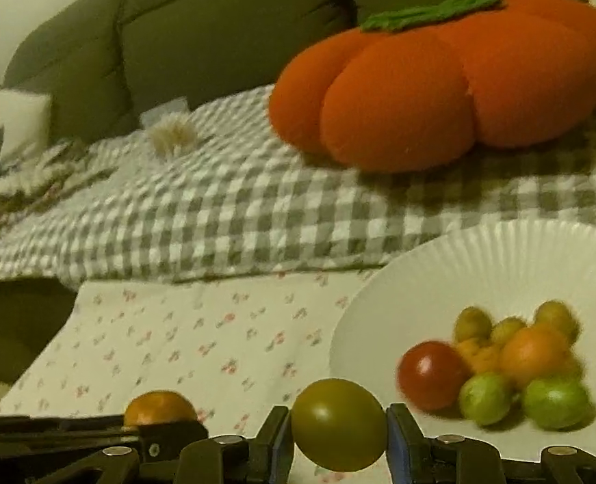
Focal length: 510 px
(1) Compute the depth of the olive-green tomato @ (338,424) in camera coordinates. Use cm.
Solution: 12.7 centimetres
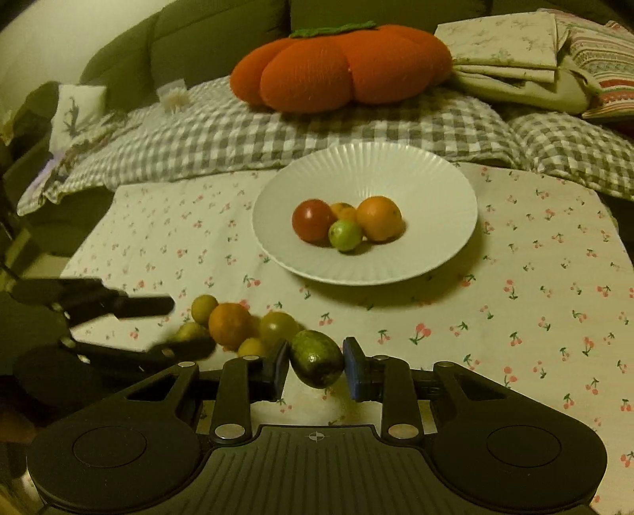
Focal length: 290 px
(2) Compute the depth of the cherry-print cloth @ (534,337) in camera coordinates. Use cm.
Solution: 18.5 centimetres
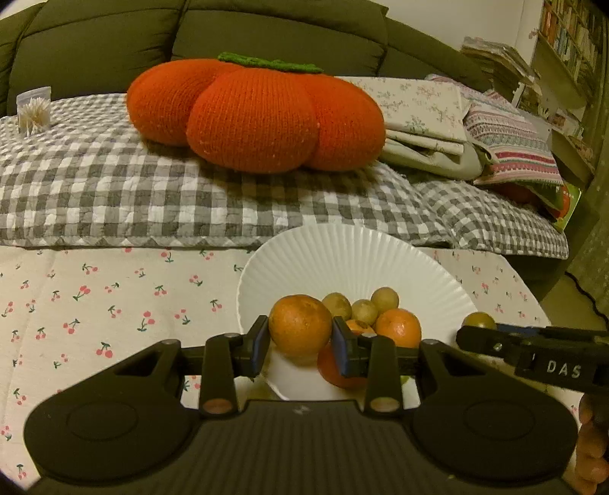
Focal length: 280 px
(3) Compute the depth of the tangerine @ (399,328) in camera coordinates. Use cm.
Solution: 19.8 centimetres
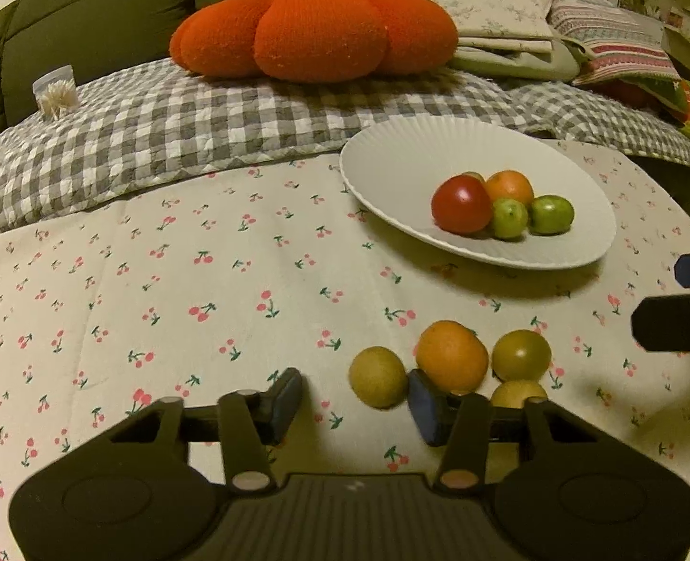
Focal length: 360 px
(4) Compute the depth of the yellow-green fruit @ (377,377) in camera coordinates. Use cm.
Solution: 14.7 centimetres
